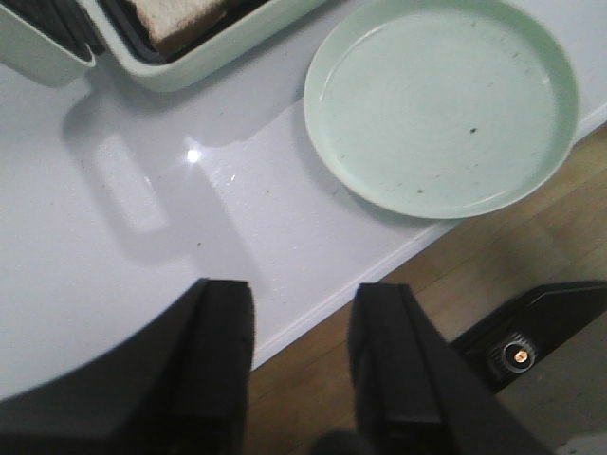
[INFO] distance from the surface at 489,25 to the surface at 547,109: 7.9 centimeters
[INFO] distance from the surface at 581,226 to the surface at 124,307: 103.3 centimeters
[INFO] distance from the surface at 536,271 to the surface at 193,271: 91.4 centimeters
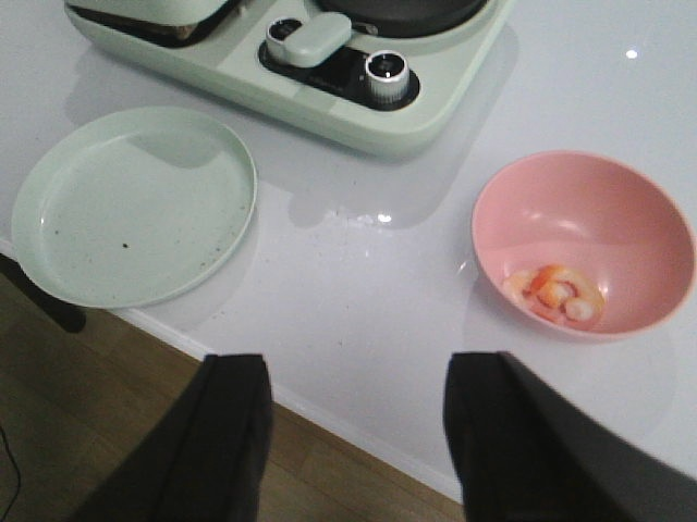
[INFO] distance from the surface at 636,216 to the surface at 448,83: 16.1 centimeters
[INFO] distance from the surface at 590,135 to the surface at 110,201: 39.7 centimeters
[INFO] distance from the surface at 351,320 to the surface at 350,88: 17.2 centimeters
